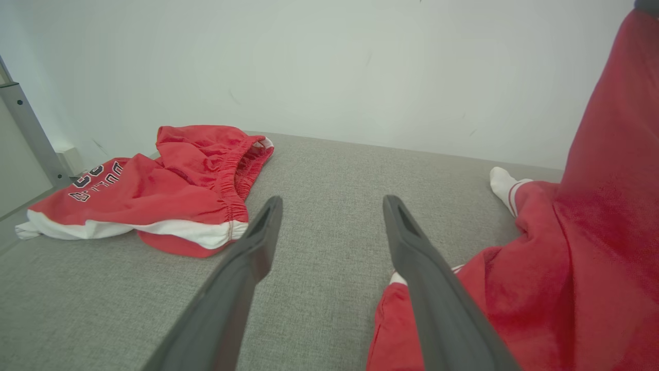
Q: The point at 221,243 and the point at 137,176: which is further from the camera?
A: point at 137,176
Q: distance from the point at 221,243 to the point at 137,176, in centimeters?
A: 13.5
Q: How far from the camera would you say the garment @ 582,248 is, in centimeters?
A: 19.9
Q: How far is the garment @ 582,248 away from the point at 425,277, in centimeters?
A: 22.7
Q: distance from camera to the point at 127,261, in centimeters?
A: 21.3
